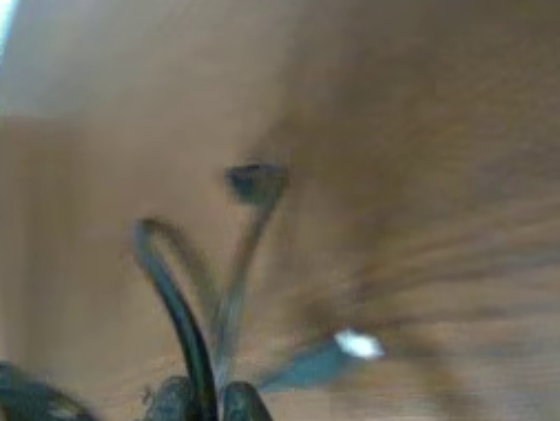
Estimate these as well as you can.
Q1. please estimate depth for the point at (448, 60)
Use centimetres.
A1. Around 21.0cm.

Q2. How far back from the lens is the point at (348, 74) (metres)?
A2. Around 0.250m.

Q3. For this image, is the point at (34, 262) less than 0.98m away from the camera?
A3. Yes.

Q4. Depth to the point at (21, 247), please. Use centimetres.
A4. Around 77.5cm.

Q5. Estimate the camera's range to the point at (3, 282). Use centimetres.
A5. Around 88.5cm.

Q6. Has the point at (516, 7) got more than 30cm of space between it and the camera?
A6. No.

